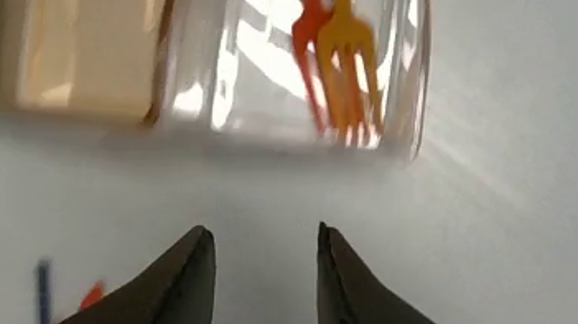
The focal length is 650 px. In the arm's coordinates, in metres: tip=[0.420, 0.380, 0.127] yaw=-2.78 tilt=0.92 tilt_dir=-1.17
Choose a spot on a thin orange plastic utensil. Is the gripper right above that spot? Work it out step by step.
Thin orange plastic utensil: at (315, 17)
Spot straight below the gripper: (287, 221)
Gap right in the picture ≈ 0.010 m
Gap up in the picture ≈ 0.081 m
Picture right, in the arm's axes = (cos(yaw), sin(yaw)) = (cos(-2.78), sin(-2.78)) = (-0.935, -0.354)
Picture up, in the arm's axes = (-sin(yaw), cos(yaw)) = (0.354, -0.935)
Move = gap right · picture right + gap up · picture up = 0.010 · (-0.935, -0.354) + 0.081 · (0.354, -0.935) = (0.019, -0.079) m
Target = tip + move = (0.420, 0.380) + (0.019, -0.079) = (0.439, 0.301) m
Distance to move = √(0.019² + (-0.079)²) = 0.081 m
Lined up (within 0.02 m)? 0.081 ≥ 0.02, so no
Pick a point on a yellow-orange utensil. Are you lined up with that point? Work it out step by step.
Yellow-orange utensil: at (344, 38)
Spot straight below the gripper: (287, 221)
Gap right in the picture ≈ 0.022 m
Gap up in the picture ≈ 0.072 m
Picture right, in the arm's axes = (cos(yaw), sin(yaw)) = (cos(-2.78), sin(-2.78)) = (-0.935, -0.354)
Picture up, in the arm's axes = (-sin(yaw), cos(yaw)) = (0.354, -0.935)
Move = gap right · picture right + gap up · picture up = 0.022 · (-0.935, -0.354) + 0.072 · (0.354, -0.935) = (0.005, -0.075) m
Target = tip + move = (0.420, 0.380) + (0.005, -0.075) = (0.425, 0.305) m
Distance to move = √(0.005² + (-0.075)²) = 0.075 m
Lined up (within 0.02 m)? 0.075 ≥ 0.02, so no
